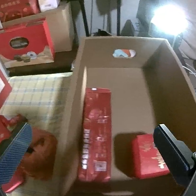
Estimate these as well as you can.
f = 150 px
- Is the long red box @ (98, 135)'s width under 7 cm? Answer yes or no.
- yes
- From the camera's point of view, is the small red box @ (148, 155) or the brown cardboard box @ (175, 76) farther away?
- The brown cardboard box.
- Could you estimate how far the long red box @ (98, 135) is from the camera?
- Depth: 26.1 cm.
